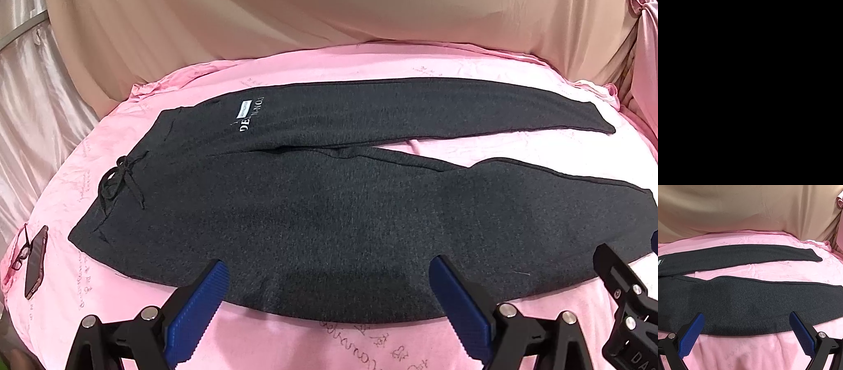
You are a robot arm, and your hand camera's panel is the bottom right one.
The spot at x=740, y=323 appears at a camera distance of 171 mm.
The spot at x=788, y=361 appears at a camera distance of 116 mm.
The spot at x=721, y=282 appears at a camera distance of 240 mm.
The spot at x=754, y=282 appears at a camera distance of 252 mm.
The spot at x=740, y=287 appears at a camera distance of 234 mm.
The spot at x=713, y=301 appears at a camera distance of 202 mm.
